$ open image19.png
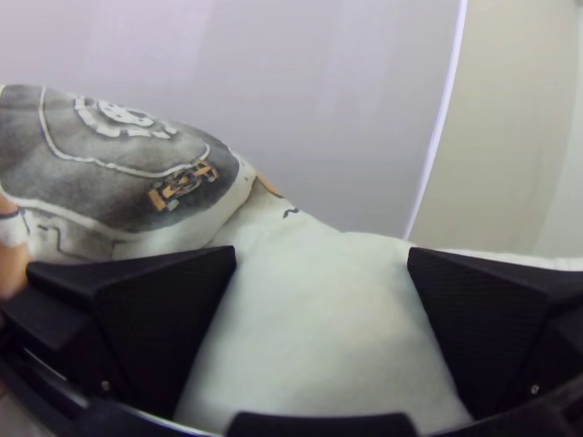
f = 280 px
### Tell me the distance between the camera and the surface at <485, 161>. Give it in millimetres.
570mm.

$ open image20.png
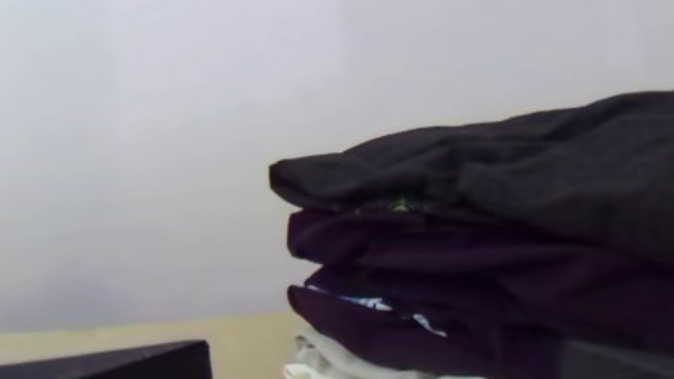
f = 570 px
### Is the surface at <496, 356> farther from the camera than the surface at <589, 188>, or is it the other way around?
The surface at <496, 356>.

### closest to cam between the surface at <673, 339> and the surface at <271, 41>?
The surface at <673, 339>.

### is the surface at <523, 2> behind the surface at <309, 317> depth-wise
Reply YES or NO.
YES.

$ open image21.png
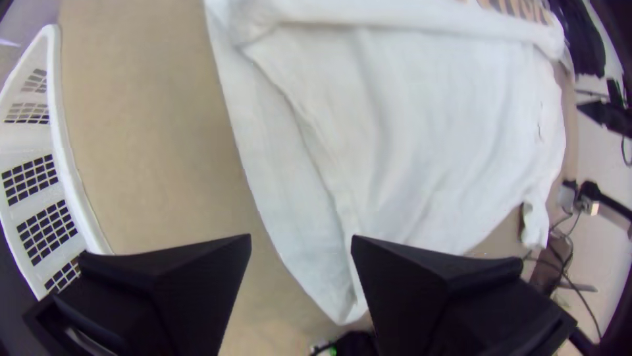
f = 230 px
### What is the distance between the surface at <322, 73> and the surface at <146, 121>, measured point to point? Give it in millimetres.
156mm.

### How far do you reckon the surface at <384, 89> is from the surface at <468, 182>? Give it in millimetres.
157mm.

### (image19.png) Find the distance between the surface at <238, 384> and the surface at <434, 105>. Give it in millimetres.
565mm.

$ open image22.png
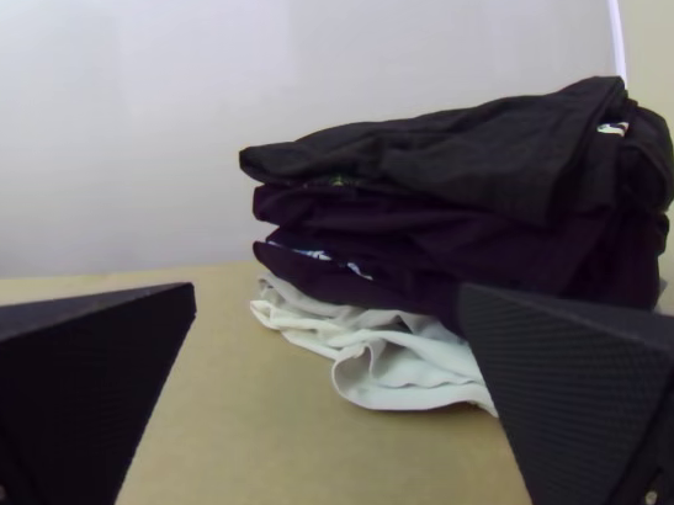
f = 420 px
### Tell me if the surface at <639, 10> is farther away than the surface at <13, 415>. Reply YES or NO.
YES.

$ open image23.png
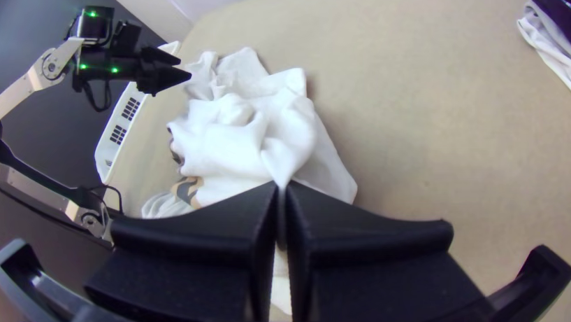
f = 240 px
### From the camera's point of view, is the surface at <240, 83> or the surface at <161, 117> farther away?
The surface at <161, 117>.

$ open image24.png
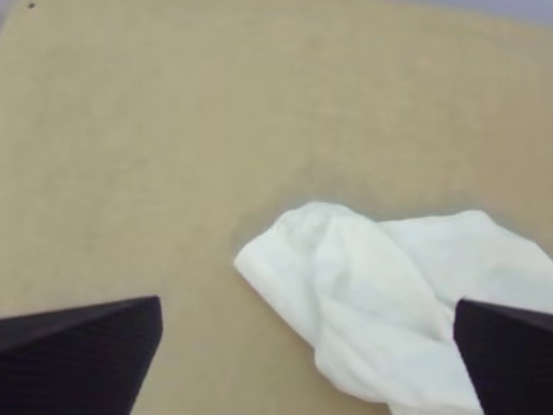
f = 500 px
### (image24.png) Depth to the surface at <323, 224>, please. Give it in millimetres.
319mm.

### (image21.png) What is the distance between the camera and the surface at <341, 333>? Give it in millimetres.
250mm.

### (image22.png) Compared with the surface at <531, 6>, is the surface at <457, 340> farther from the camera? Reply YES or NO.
NO.

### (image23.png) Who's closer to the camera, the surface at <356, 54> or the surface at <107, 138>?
The surface at <356, 54>.

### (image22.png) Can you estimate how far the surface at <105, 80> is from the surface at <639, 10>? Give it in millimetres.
998mm.

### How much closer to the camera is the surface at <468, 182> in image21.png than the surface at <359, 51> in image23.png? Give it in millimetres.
65mm.

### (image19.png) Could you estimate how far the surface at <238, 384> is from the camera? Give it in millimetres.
65mm.

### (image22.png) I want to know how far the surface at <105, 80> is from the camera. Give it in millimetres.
594mm.

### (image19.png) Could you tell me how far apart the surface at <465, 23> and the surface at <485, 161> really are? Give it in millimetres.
352mm.

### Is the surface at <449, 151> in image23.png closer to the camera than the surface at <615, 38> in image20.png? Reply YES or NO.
YES.

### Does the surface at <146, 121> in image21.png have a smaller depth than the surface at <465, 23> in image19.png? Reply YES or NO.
YES.

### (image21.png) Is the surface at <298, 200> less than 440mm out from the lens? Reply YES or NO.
YES.

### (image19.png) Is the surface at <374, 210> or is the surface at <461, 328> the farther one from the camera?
The surface at <374, 210>.

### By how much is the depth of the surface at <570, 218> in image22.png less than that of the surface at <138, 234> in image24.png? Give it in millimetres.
137mm.

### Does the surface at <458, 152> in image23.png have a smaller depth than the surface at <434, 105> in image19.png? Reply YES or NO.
YES.

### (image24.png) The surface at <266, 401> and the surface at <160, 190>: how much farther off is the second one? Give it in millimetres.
56mm.

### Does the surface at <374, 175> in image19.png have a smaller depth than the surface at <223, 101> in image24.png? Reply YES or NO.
NO.

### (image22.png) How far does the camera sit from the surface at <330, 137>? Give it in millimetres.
371mm.

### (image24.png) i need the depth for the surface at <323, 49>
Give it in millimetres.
403mm.

